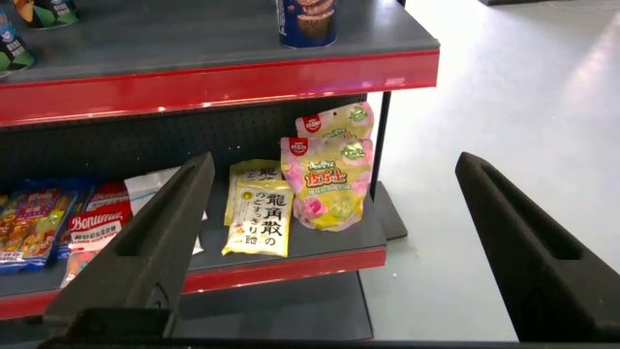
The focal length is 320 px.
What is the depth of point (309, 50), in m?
0.344
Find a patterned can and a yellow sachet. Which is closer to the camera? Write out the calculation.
Patterned can: pixel (306, 15), depth: about 32.4 cm
Yellow sachet: pixel (259, 228), depth: about 67.2 cm
Comparison: 32.4 < 67.2
Answer: patterned can
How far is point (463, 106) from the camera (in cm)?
183.2
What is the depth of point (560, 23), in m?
2.510
